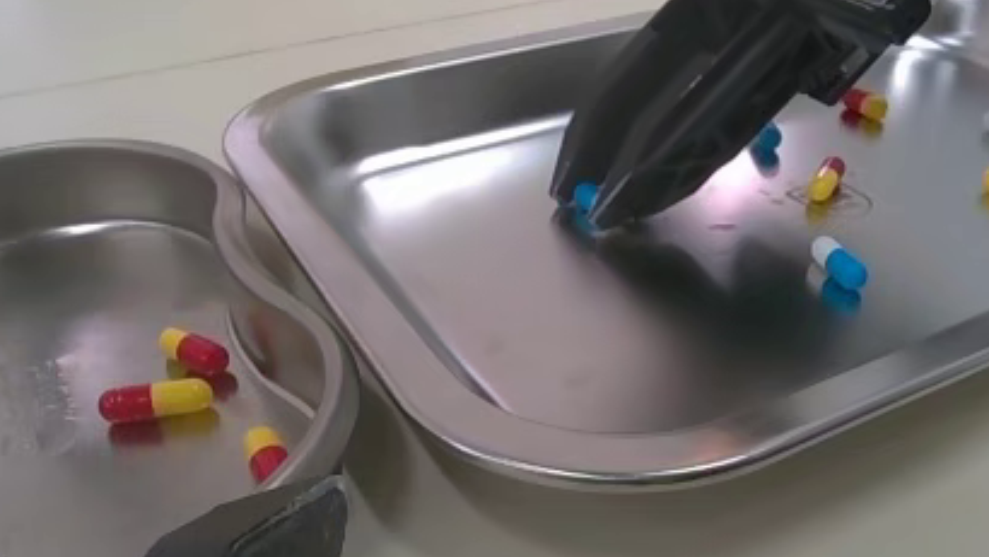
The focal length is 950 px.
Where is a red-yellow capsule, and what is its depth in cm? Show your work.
Pixel: (165, 399)
Edge pixels: (99, 408), (211, 392)
Span in pixels = sqrt((211 - 99)^2 + (408 - 392)^2) = 113 px
True span ≈ 2.2 cm
Depth = focal length * true span / span in pixels = 950 * 2.2 / 113 = 18.5 cm
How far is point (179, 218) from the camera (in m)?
0.250
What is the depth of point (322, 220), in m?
0.215
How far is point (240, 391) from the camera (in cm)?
20.1
